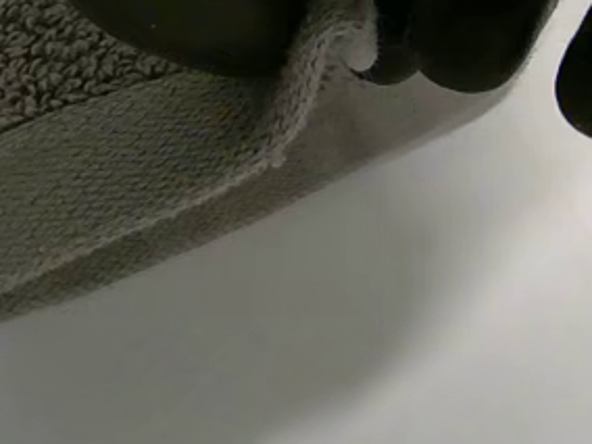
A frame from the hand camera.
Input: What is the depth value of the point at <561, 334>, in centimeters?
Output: About 20.9 cm
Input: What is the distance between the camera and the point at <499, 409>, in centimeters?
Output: About 19.0 cm
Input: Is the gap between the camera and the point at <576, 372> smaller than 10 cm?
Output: No
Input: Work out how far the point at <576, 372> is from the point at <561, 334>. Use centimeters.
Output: About 1.0 cm
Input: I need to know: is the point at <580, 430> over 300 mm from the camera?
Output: No
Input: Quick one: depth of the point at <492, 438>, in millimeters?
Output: About 186 mm
